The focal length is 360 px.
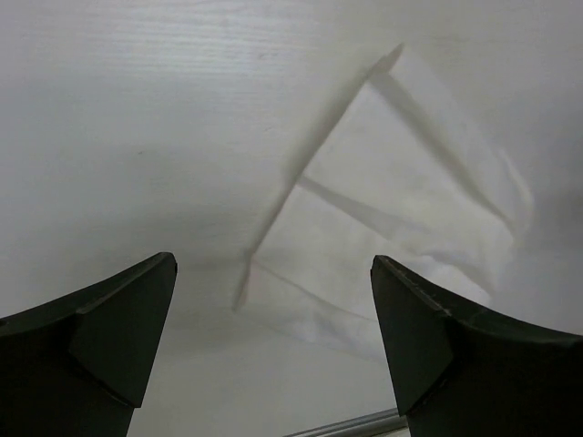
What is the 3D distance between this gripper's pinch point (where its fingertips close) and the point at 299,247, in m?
0.17

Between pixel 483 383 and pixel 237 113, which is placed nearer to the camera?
pixel 483 383

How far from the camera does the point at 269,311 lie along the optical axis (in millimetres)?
323

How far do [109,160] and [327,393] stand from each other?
300mm

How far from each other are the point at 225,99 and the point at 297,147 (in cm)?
6.7

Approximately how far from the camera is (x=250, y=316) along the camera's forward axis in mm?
319

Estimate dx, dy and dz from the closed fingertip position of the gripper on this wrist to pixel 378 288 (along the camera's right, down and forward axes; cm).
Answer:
(4.2, 0.9, -1.0)

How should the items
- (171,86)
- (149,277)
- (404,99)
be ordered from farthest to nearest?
(404,99), (171,86), (149,277)

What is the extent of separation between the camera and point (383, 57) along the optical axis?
0.29m

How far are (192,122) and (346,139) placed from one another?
0.12 m

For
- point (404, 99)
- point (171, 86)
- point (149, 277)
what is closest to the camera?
point (149, 277)

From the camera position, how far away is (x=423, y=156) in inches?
12.71

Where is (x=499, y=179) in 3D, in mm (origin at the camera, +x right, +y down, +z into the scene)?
(214, -42, 353)

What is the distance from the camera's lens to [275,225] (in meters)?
0.30

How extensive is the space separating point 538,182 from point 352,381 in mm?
285

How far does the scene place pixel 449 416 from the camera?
0.08 m

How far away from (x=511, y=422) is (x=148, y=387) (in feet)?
1.03

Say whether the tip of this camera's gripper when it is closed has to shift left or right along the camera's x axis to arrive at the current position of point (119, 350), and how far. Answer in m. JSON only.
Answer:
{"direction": "left", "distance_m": 0.042}

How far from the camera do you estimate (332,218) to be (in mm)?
314

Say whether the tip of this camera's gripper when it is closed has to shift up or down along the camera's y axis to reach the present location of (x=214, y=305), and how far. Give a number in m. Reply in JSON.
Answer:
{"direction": "down", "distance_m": 0.055}

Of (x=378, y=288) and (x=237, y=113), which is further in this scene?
(x=237, y=113)

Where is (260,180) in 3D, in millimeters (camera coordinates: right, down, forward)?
(-20, -33, 289)

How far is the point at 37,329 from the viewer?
72 millimetres

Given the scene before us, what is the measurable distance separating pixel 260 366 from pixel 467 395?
290 mm

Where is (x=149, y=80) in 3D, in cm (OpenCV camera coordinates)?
(-9.4, -9.9, 24.9)

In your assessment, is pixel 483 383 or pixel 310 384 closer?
pixel 483 383

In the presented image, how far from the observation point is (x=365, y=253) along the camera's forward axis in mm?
333
